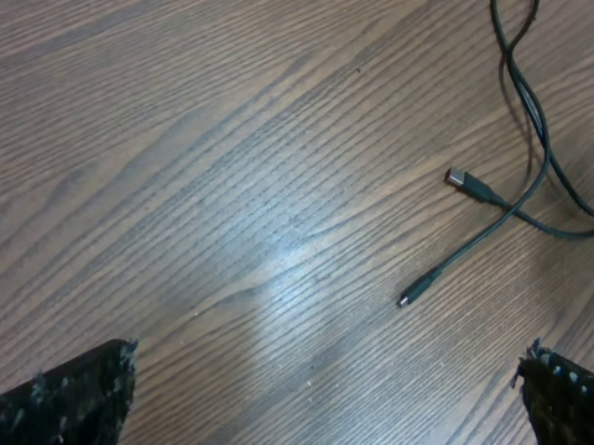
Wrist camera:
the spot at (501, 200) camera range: 305 mm
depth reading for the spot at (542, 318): 298 mm
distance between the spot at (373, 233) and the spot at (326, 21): 176 mm
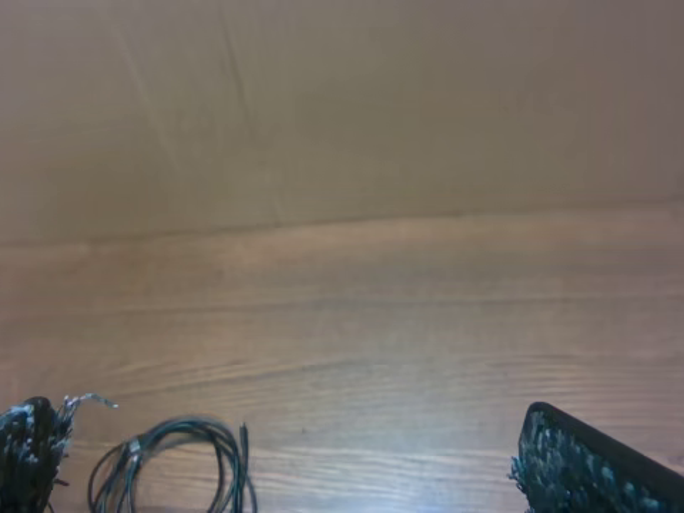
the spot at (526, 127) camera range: 654 mm
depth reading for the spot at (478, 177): 723 mm
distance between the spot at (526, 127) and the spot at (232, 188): 445 mm
